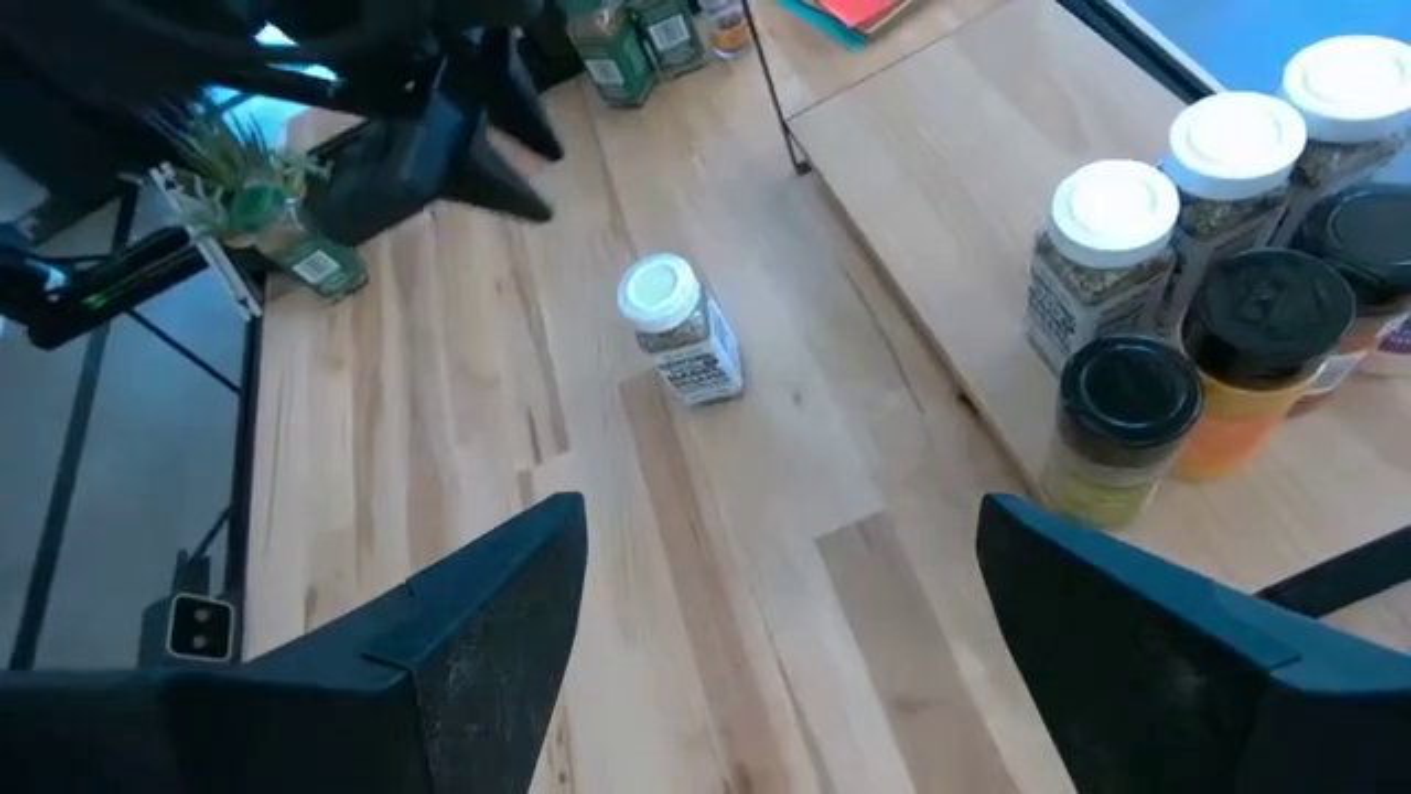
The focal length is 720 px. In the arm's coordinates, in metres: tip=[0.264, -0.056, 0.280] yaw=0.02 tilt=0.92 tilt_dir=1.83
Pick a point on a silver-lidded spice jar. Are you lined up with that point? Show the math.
Silver-lidded spice jar: pixel (688, 342)
Going straight down, the gripper lands at: (916, 720)
Gap right in the image: about -0.094 m
Gap up in the image: about 0.189 m
Image right, in the arm's axes = (cos(yaw), sin(yaw)) = (cos(0.02), sin(0.02)) = (1.000, 0.020)
Image up, in the arm's axes = (-sin(yaw), cos(yaw)) = (-0.020, 1.000)
Move = gap right * image right + gap up * image up = -0.094 * (1.000, 0.020) + 0.189 * (-0.020, 1.000) = (-0.098, 0.187) m
New position = tip + move = (0.264, -0.056) + (-0.098, 0.187) = (0.166, 0.131) m
Length of the move = sqrt((-0.098)^2 + 0.187^2) = 0.211 m
Lined up (within 0.02 m)? 0.211 >= 0.02, so no
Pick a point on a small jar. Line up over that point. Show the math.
Small jar: pixel (1105, 256)
Going straight down, the gripper lands at: (916, 720)
Gap right in the image: about 0.100 m
Gap up in the image: about 0.145 m
Image right, in the arm's axes = (cos(yaw), sin(yaw)) = (cos(0.02), sin(0.02)) = (1.000, 0.020)
Image up, in the arm's axes = (-sin(yaw), cos(yaw)) = (-0.020, 1.000)
Move = gap right * image right + gap up * image up = 0.100 * (1.000, 0.020) + 0.145 * (-0.020, 1.000) = (0.097, 0.147) m
New position = tip + move = (0.264, -0.056) + (0.097, 0.147) = (0.361, 0.091) m
Length of the move = sqrt(0.097^2 + 0.147^2) = 0.176 m
Lined up before moving (within 0.02 m)? 0.176 >= 0.02, so no
